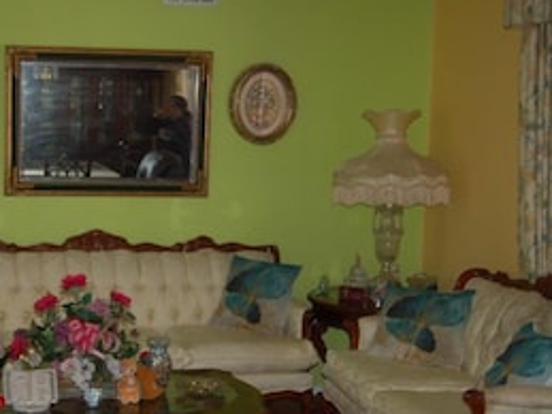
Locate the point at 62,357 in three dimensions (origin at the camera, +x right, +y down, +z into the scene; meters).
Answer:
(-0.81, 0.57, 3.84)

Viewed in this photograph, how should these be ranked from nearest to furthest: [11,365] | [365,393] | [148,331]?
1. [11,365]
2. [365,393]
3. [148,331]

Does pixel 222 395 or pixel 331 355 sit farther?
pixel 331 355

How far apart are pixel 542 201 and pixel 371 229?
4.56 feet

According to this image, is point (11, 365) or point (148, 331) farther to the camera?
point (148, 331)

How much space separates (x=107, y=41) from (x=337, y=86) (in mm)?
1391

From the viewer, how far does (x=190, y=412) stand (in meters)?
3.89

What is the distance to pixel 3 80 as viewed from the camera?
5.61m

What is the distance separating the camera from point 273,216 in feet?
20.2

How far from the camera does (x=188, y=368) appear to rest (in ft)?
16.8

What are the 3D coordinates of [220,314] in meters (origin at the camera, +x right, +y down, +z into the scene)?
(-0.31, 0.60, 5.70)

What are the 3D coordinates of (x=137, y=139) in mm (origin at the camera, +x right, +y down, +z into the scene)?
(-791, -385, 5843)

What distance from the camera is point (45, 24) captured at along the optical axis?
18.6 ft

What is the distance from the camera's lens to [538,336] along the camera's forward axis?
4419mm

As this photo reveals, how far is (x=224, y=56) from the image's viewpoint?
5957mm

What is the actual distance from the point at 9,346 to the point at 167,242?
83.5 inches

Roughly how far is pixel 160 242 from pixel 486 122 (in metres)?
1.91

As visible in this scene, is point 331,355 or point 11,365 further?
point 331,355

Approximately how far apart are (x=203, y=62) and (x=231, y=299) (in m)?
1.36

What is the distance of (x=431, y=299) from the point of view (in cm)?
514

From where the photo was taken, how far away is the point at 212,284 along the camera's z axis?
579cm

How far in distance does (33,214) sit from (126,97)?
854 mm

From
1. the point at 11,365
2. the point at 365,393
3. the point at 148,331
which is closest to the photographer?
the point at 11,365
